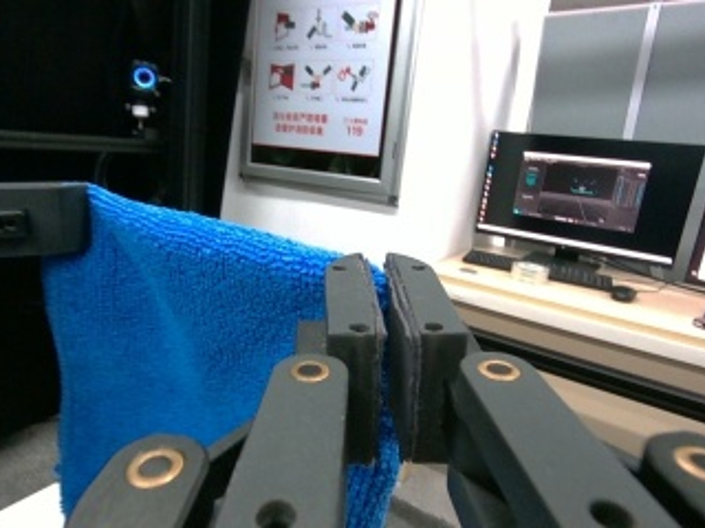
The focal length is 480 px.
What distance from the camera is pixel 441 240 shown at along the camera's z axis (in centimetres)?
153.3

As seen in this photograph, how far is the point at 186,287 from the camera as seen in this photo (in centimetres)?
14.8

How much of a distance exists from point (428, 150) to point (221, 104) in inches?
24.56

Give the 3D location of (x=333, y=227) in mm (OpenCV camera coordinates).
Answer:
(-62, -116, 1531)

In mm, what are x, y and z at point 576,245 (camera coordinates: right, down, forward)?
(719, -61, 1572)

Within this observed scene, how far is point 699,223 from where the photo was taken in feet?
4.54

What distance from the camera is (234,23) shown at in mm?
1322

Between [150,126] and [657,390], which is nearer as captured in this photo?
[657,390]

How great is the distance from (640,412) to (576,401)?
142 mm

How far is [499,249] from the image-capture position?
1773mm

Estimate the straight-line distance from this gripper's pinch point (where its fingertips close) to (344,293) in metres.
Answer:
0.02

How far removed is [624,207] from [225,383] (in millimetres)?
1604

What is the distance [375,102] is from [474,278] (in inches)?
22.84

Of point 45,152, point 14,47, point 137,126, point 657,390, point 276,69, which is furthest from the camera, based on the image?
point 276,69

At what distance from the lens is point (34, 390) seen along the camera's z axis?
1459 mm

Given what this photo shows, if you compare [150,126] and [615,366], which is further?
[150,126]

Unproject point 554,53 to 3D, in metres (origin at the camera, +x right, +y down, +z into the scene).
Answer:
(0.722, -0.756, 1.742)

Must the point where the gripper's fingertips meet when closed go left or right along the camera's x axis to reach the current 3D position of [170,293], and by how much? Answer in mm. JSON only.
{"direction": "left", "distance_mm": 64}

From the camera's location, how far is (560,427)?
0.191 feet

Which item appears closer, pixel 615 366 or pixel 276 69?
pixel 615 366

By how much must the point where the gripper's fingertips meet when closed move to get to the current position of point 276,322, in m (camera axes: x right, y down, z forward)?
(-0.024, 0.009, 0.013)

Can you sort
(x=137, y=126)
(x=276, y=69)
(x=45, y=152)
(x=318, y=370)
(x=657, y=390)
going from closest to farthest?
(x=318, y=370), (x=657, y=390), (x=45, y=152), (x=137, y=126), (x=276, y=69)

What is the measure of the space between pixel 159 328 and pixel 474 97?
5.133ft

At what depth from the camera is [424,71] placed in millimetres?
1293

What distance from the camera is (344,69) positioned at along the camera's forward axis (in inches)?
55.75

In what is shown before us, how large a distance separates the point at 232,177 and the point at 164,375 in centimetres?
165.0

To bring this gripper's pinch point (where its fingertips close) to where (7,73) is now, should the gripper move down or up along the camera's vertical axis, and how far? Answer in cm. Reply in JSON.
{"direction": "up", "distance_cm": 46.5}
